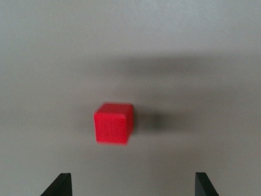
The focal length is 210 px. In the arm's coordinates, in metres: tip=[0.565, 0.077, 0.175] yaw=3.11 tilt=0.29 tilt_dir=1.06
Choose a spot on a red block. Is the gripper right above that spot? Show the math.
Red block: pixel (114, 123)
Going straight down, the gripper lands at: (155, 98)
Error right in the picture ≈ -0.054 m
Error up in the picture ≈ -0.020 m
Picture right, in the arm's axes = (cos(yaw), sin(yaw)) = (cos(3.11), sin(3.11)) = (-1.000, 0.032)
Picture up, in the arm's axes = (-sin(yaw), cos(yaw)) = (-0.032, -1.000)
Move = error right * picture right + error up * picture up = -0.054 * (-1.000, 0.032) + (-0.020) * (-0.032, -1.000) = (0.055, 0.018) m
Goal = tip + move = (0.565, 0.077) + (0.055, 0.018) = (0.620, 0.095) m
Distance to move = sqrt(0.055^2 + 0.018^2) = 0.058 m
Lined up (within 0.02 m)? 0.058 >= 0.02, so no
